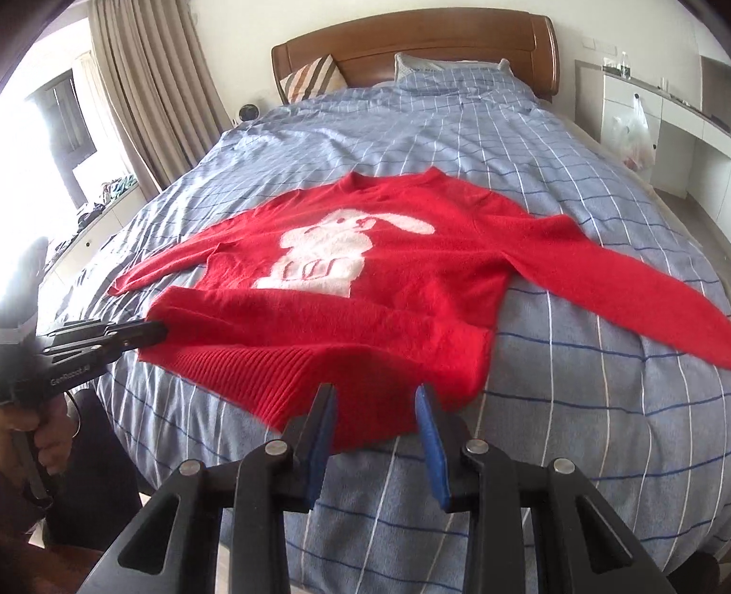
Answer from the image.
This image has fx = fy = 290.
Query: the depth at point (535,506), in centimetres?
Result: The camera is 5.5 cm from point (535,506).
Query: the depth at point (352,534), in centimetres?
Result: The camera is 15.4 cm from point (352,534).
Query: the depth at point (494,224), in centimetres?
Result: The camera is 29.5 cm from point (494,224).
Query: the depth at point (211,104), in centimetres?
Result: The camera is 186.2 cm from point (211,104).
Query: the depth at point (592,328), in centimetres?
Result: The camera is 18.7 cm from point (592,328).
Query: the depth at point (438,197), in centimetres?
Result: The camera is 33.9 cm from point (438,197).
